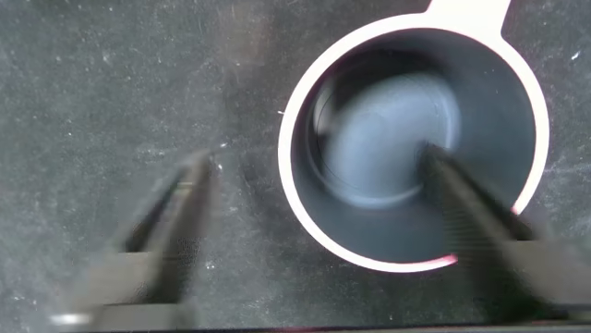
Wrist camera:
distance the spot at <160, 143> to the spot at <109, 296> (meters) = 0.11
depth to the spot at <82, 171> (meters) = 0.17
distance from camera to the spot at <534, 175> (meters) = 0.10
farther from lens, the spot at <262, 249> or the spot at <109, 296> = spot at <262, 249>
the spot at <547, 23> range from camera (meters) = 0.14
the spot at <423, 294> z distance from camera (meters) = 0.17
the spot at <160, 143> depth from viewpoint (meters) = 0.16
